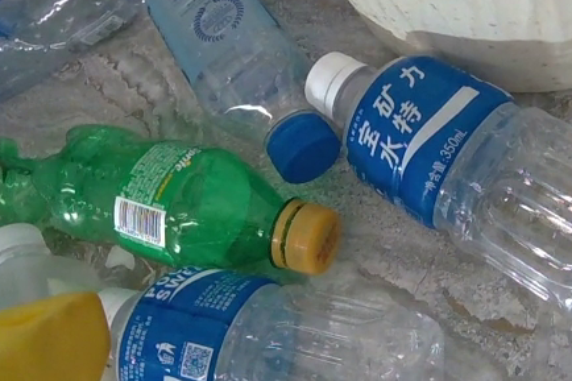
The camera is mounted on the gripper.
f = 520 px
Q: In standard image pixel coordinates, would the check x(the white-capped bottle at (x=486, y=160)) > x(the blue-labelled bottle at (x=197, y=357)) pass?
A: Yes.
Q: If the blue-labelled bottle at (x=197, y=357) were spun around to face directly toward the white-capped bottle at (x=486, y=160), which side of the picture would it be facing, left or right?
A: Right.
